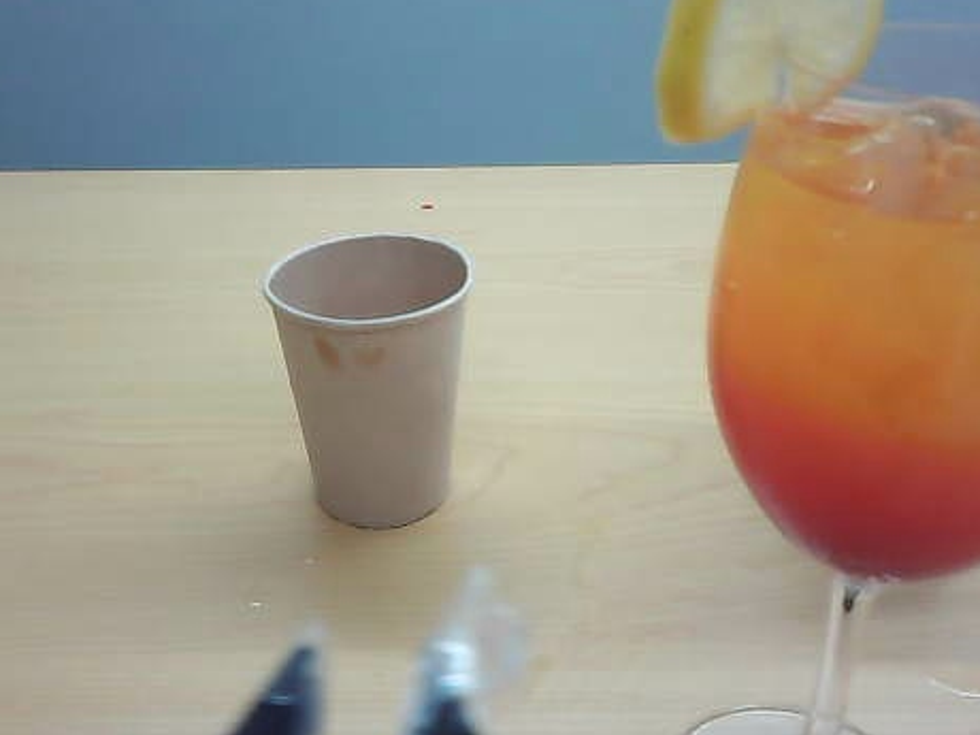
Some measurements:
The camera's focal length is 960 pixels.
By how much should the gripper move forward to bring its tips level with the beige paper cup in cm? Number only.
20.7
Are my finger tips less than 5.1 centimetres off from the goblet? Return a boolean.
false
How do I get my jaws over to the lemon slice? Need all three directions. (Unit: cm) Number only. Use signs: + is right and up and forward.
[6.3, 4.1, 10.8]
